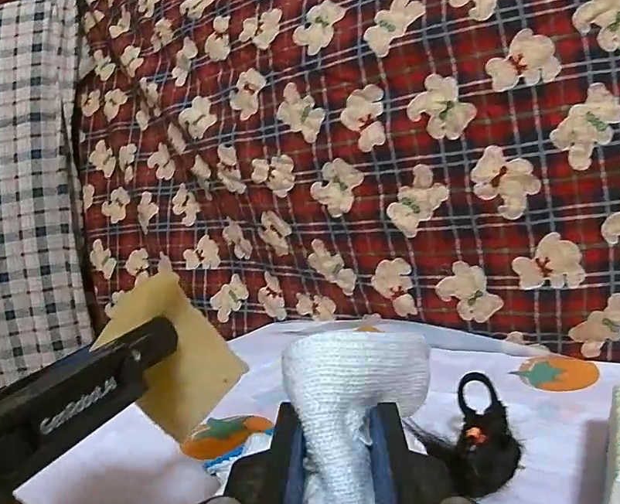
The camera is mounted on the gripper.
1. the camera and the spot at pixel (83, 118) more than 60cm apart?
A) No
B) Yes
B
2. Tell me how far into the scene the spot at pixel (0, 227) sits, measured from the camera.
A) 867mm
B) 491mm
A
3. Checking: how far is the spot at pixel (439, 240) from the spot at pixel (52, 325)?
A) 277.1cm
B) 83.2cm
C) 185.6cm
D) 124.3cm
B
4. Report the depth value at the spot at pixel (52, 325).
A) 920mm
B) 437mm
A
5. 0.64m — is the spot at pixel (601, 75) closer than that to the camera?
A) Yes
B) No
A
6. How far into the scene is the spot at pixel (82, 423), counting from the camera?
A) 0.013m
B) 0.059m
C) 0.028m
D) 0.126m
D
